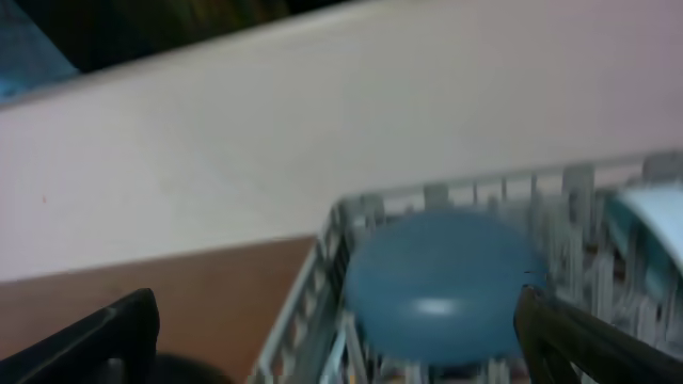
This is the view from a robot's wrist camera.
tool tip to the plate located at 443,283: 20.5 cm
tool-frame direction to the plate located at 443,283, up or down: down
